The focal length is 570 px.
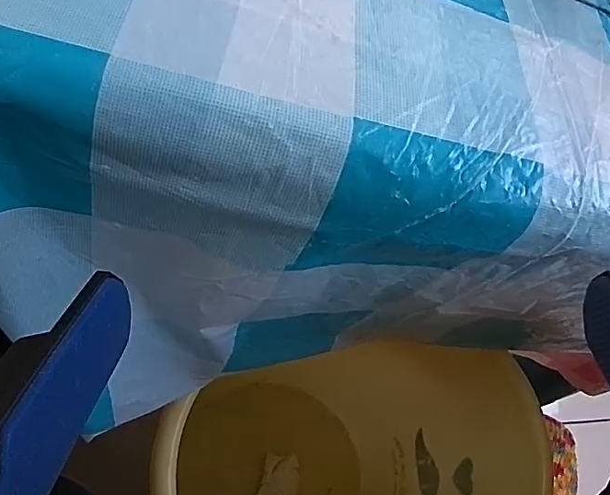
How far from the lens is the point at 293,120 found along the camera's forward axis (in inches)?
4.71

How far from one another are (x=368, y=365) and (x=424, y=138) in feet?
1.12

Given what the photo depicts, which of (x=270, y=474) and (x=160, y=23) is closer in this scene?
(x=160, y=23)

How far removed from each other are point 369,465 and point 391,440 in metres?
0.05

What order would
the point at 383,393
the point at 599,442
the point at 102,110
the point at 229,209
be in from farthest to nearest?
the point at 599,442
the point at 383,393
the point at 229,209
the point at 102,110

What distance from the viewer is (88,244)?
0.494 feet

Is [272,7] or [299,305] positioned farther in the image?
[299,305]

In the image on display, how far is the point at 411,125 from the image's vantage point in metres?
0.13

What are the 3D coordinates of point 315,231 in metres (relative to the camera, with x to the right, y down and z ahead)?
(0.002, -0.004, 0.139)

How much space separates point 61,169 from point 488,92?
110 mm

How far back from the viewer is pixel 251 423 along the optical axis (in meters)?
0.50

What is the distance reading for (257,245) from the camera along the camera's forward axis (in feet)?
0.48

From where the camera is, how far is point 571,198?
142 millimetres

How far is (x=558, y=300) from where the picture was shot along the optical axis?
19.1 centimetres

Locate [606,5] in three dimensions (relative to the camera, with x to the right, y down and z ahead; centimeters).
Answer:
(12.0, -9.1, 18.7)

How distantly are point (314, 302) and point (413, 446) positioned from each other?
0.939 feet

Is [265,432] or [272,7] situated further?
[265,432]

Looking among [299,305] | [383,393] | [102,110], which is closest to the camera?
[102,110]

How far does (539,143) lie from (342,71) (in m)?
0.06

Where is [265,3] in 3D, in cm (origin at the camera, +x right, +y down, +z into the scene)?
(-1.0, -5.7, 12.6)

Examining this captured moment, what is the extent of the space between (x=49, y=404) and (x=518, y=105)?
0.13 meters

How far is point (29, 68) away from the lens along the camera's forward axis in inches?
4.07

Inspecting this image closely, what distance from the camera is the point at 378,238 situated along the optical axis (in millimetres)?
141
